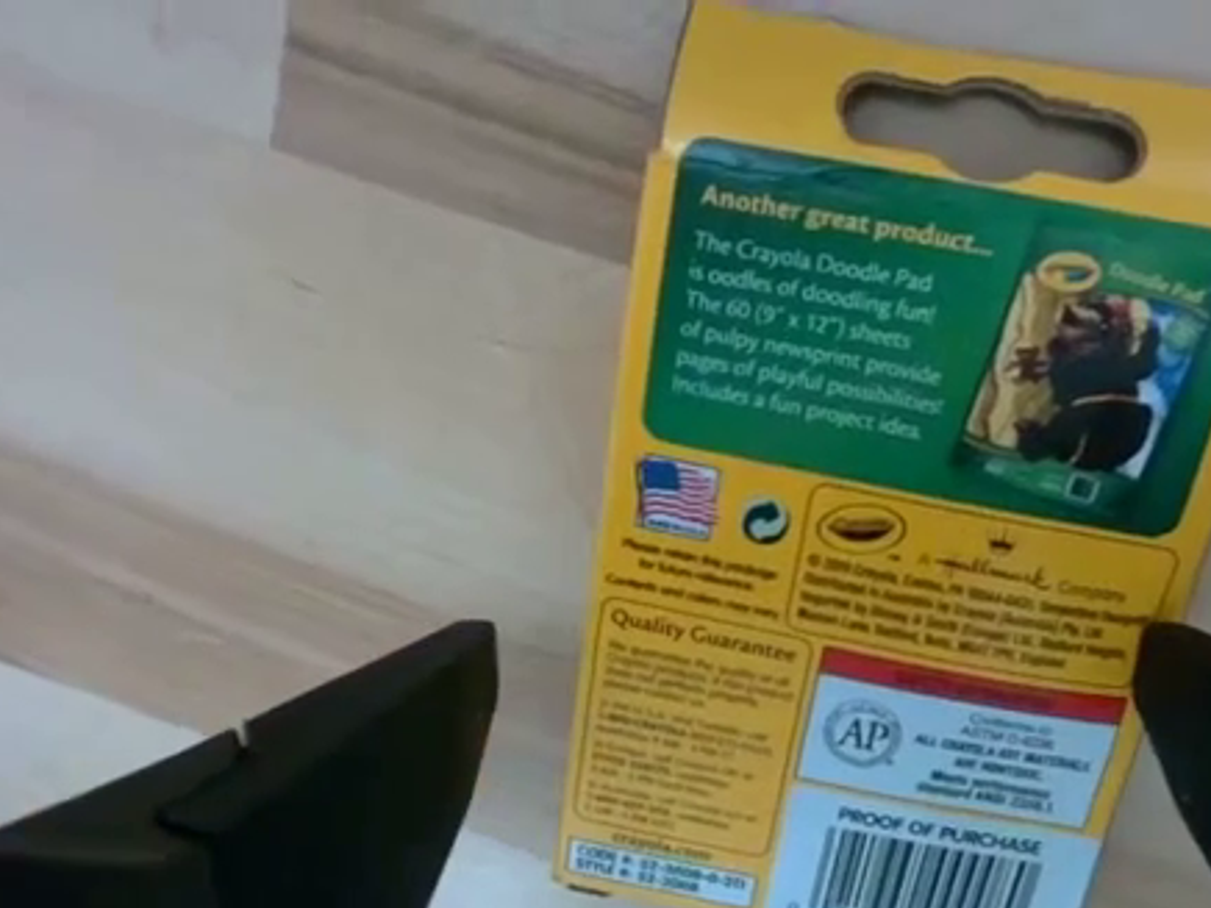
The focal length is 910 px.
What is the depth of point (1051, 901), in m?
0.120
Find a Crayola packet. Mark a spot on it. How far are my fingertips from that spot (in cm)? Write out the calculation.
Where the fingertips would meet: pixel (825, 658), depth ≈ 10.9 cm
Crayola packet: pixel (948, 359), depth ≈ 9.9 cm
Ahead = object depth − fingertip depth = 9.9 − 10.9 = -1.0 cm
Right of the fingertips ≈ 1.3 cm
Down from the fingertips ≈ -3.4 cm
Total distance = √(ahead² + right² + down²) = √((-1.0)² + 1.3² + (-3.4)²) = 3.8 cm
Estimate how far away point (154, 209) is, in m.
0.116
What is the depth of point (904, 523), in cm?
10.5
